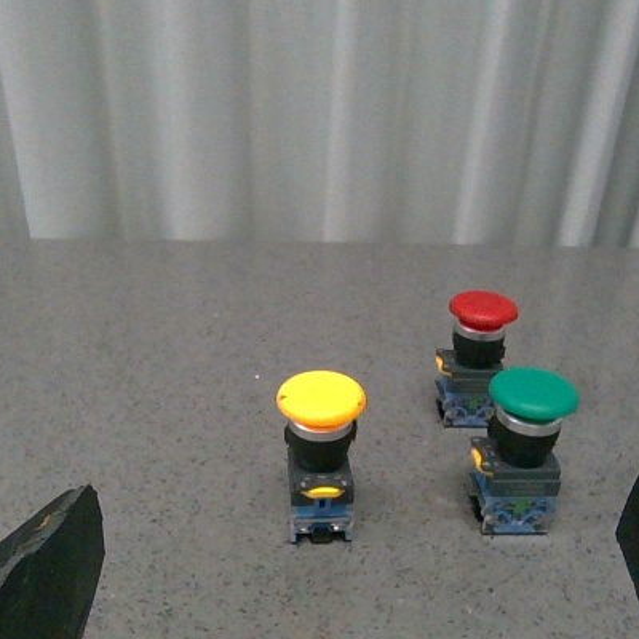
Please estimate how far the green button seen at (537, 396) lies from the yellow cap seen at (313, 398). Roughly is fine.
97 mm
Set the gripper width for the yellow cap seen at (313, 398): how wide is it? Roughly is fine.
38 mm
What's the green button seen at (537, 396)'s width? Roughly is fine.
36 mm
